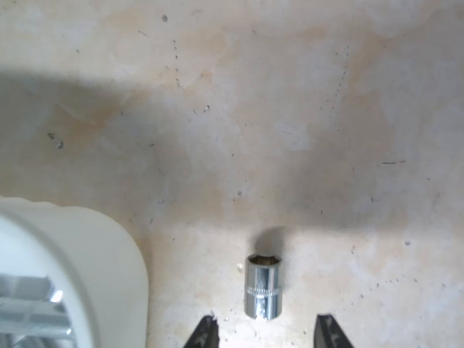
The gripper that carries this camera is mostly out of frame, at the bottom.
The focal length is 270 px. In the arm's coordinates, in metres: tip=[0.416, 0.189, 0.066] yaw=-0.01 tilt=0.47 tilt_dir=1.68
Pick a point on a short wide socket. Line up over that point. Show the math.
Short wide socket: pixel (261, 267)
Going straight down, the gripper lands at: (263, 290)
Offset right in the image: about -0.001 m
Offset up in the image: about 0.010 m
Image right, in the arm's axes = (cos(yaw), sin(yaw)) = (cos(-0.01), sin(-0.01)) = (1.000, -0.010)
Image up, in the arm's axes = (-sin(yaw), cos(yaw)) = (0.010, 1.000)
Move = offset right * image right + offset up * image up = -0.001 * (1.000, -0.010) + 0.010 * (0.010, 1.000) = (-0.001, 0.010) m
Goal = tip + move = (0.416, 0.189) + (-0.001, 0.010) = (0.415, 0.199) m
Length of the move = sqrt((-0.001)^2 + 0.010^2) = 0.010 m
Lined up before moving (within 0.02 m)? 0.010 < 0.02, so yes
